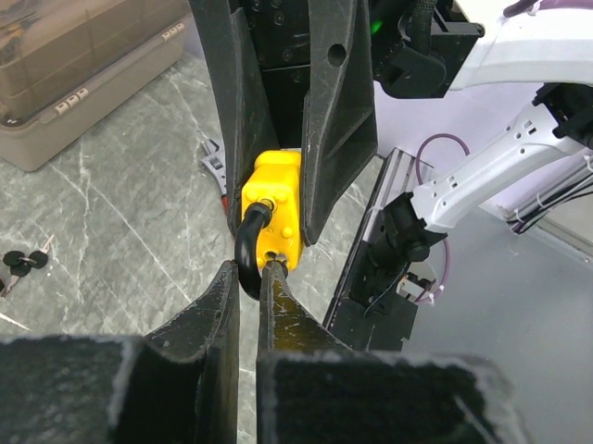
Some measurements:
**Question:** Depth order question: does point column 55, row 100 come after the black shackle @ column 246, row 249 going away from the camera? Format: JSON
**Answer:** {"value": true}

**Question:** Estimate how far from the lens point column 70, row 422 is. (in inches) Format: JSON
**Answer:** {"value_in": 1.1}

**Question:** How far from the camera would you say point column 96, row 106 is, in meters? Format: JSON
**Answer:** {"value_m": 0.610}

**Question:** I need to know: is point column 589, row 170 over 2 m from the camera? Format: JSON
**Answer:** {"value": false}

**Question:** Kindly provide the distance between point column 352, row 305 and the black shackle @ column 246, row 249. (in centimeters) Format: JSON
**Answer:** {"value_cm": 50.7}

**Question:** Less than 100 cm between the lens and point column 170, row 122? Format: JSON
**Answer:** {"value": true}

